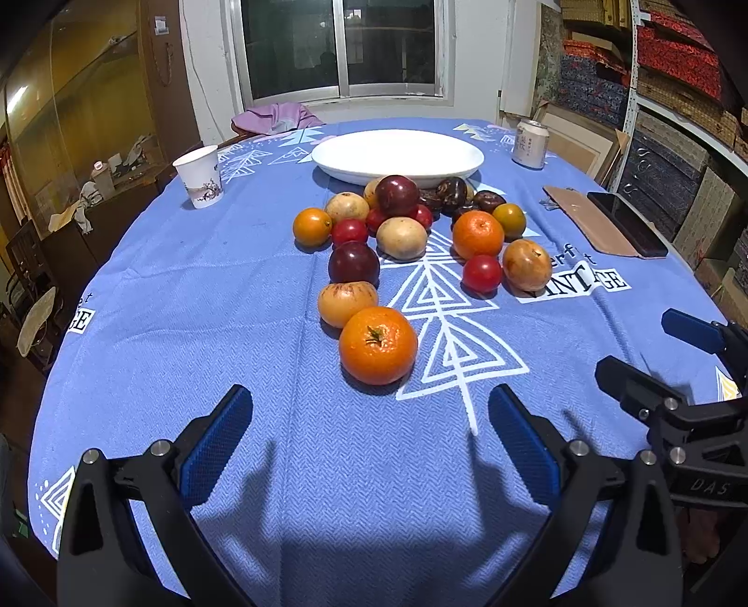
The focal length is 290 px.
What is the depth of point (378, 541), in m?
0.105
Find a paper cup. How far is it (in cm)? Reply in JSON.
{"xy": [196, 167], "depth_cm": 31.7}
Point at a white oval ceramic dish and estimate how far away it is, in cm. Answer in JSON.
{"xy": [424, 157], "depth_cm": 42.9}
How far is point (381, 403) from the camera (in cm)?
16.2
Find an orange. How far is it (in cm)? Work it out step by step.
Pixel: (377, 344)
Edges: (339, 345), (417, 345)
Size in the image = 417 - 339 = 78 px
Real size ≈ 4.4 cm
Depth = focal length * real size / size in the image = 290 * 4.4 / 78 = 16.4 cm
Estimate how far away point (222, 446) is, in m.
0.078
